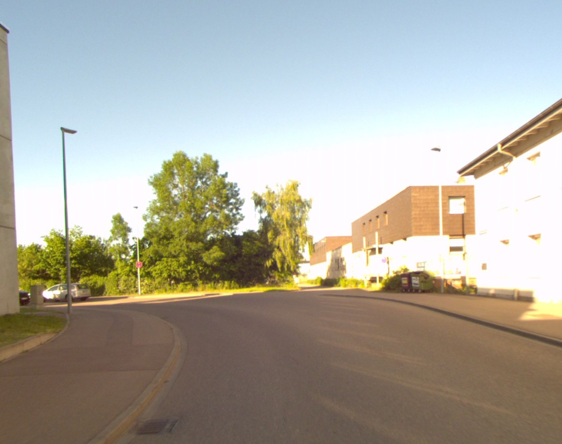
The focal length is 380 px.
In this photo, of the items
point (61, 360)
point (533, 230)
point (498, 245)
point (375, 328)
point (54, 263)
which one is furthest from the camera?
point (54, 263)

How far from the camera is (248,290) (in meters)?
35.3

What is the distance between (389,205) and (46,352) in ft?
92.8

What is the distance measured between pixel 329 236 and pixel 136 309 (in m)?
46.3

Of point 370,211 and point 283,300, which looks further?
point 370,211

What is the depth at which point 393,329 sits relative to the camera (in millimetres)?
10762

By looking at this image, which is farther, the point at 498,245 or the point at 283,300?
the point at 283,300

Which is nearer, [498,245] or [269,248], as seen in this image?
[498,245]

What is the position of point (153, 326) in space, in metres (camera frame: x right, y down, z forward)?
(-4.45, 3.68, 13.01)

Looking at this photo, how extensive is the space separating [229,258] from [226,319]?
24.4 meters

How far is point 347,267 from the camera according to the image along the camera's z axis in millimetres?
48969

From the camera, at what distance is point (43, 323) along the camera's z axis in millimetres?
13267

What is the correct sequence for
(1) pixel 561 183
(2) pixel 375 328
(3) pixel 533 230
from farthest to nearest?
(3) pixel 533 230
(1) pixel 561 183
(2) pixel 375 328

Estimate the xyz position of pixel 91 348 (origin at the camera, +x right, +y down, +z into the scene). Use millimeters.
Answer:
(-4500, 3021, 8753)

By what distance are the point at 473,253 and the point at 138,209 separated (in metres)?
30.0

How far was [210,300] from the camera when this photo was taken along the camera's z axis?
2621cm

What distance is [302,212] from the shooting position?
46454 mm

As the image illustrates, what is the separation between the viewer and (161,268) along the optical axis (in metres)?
37.1

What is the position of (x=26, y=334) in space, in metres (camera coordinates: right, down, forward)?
(-6.91, 3.05, 10.06)

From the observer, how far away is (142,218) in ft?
129

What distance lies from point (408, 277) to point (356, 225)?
18965mm

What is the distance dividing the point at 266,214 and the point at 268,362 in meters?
36.4

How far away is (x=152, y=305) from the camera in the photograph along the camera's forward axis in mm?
24157
